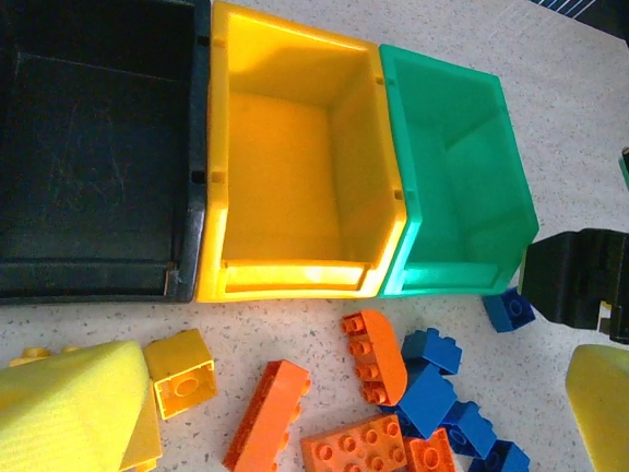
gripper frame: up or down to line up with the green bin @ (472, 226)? down
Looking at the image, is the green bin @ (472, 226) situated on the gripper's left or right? right
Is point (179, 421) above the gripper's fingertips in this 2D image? no
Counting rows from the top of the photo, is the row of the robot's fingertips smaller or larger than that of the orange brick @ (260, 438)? smaller
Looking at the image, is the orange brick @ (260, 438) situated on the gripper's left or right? left
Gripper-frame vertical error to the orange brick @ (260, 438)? down by 14.6 cm
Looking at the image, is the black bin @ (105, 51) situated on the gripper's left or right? left
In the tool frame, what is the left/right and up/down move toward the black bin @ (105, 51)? left by 17.0 cm / up by 3.8 cm
